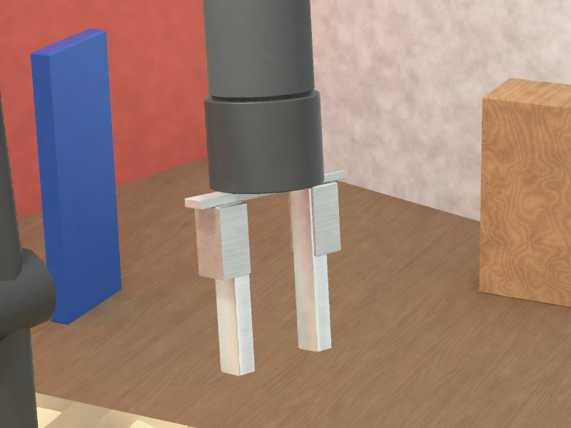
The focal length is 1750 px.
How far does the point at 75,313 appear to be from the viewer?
3.959m

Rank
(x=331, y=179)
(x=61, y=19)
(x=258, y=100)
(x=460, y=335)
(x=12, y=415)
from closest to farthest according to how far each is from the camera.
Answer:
(x=258, y=100) < (x=331, y=179) < (x=12, y=415) < (x=460, y=335) < (x=61, y=19)

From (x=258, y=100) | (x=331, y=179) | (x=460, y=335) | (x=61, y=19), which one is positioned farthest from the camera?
(x=61, y=19)

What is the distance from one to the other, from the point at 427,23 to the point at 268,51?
3.370 m

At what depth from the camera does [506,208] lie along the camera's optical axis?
155.83 inches

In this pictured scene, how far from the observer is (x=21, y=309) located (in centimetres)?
136.5

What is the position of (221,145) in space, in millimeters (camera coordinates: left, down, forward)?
(42, -44, 1141)

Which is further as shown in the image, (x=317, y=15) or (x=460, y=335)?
(x=317, y=15)

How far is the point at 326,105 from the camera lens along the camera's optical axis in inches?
188.27

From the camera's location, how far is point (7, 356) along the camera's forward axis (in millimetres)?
1378

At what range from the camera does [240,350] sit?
3.795ft

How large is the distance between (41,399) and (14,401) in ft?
0.736

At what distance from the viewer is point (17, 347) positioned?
1.381 metres

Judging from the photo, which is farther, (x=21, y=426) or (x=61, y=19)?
(x=61, y=19)

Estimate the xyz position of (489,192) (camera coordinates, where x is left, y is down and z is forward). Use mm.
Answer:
(-461, -49, 3965)

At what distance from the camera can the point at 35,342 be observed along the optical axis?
3.860 metres

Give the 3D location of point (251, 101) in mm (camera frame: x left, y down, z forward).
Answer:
(22, -72, 1129)

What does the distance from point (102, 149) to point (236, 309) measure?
9.343 ft

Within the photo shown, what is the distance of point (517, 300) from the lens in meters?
4.015

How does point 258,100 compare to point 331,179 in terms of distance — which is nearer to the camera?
point 258,100

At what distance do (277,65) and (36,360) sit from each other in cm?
272.7

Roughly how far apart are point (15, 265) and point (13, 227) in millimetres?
30
